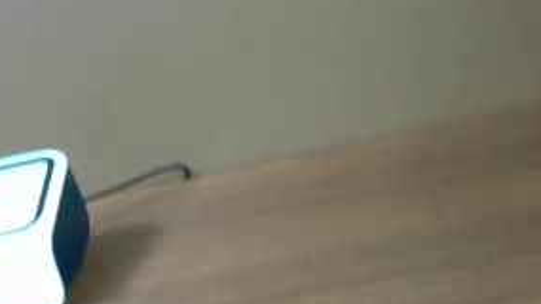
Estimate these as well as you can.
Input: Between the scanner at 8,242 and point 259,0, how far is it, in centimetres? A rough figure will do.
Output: 29 cm
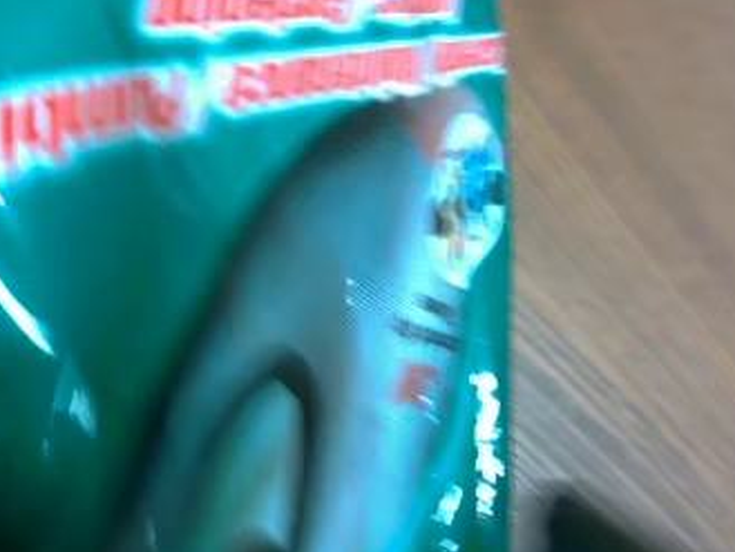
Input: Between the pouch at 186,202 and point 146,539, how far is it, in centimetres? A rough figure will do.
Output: 5 cm
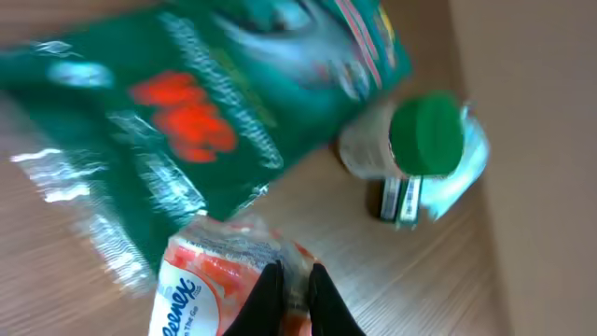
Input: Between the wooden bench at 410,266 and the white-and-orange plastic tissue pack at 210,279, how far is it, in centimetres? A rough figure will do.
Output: 31 cm
